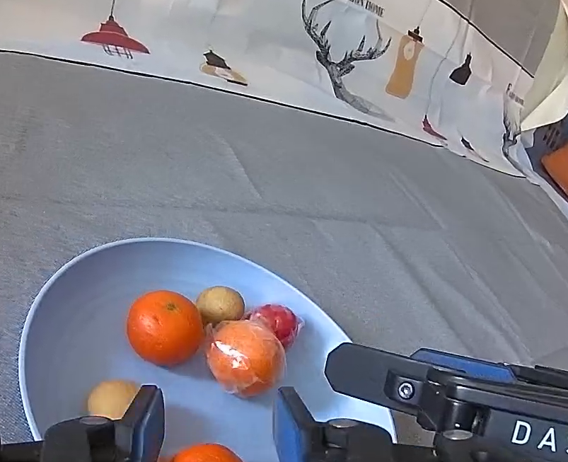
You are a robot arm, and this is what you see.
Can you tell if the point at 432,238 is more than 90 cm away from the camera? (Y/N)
N

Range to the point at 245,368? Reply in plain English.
Looking through the camera, the point at 245,368 is about 24.7 cm away.

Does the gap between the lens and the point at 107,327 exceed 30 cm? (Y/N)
N

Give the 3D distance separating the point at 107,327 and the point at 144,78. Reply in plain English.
A straight line from the point at 107,327 to the point at 144,78 would be 32.7 cm long.

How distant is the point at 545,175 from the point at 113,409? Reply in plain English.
The Euclidean distance from the point at 113,409 to the point at 545,175 measures 143.8 cm.

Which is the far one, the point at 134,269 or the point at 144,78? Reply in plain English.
Checking the point at 134,269 against the point at 144,78, the farther from the camera turns out to be the point at 144,78.

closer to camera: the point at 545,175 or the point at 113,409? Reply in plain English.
In this photo, of the point at 545,175 and the point at 113,409, the one closer to the camera is the point at 113,409.

